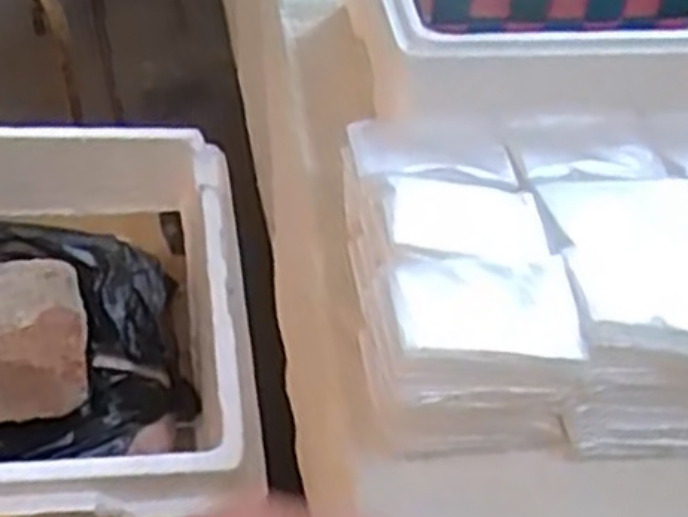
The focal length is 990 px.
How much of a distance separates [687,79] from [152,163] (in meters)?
0.383

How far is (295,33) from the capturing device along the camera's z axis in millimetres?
723

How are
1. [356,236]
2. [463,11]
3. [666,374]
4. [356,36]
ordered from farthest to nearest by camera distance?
[356,36], [463,11], [356,236], [666,374]

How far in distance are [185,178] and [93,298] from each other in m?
0.147

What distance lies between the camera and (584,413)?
464 millimetres

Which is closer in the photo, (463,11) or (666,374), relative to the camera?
(666,374)

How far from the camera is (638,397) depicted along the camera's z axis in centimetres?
46.2

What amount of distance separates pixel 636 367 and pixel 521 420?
0.057 metres

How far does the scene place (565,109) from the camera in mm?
590

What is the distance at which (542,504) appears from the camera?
0.454 meters

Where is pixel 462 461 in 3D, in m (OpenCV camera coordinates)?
(0.054, 0.094, 0.467)

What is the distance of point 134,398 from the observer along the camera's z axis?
24.35 inches

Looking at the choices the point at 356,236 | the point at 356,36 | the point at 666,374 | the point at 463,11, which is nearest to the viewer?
the point at 666,374

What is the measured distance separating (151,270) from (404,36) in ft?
0.863

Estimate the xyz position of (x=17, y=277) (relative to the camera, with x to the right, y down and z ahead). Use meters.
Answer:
(-0.209, 0.012, 0.622)

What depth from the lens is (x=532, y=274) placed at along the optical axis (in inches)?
18.64

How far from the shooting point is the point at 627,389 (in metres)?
0.459

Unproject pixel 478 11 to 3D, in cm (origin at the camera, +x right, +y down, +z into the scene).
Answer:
(8.5, -15.7, 62.7)

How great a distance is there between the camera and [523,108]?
0.589m

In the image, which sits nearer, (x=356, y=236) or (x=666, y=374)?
(x=666, y=374)

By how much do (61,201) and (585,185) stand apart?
0.404 m

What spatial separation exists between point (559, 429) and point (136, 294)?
0.330 m

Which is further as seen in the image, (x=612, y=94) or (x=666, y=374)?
(x=612, y=94)
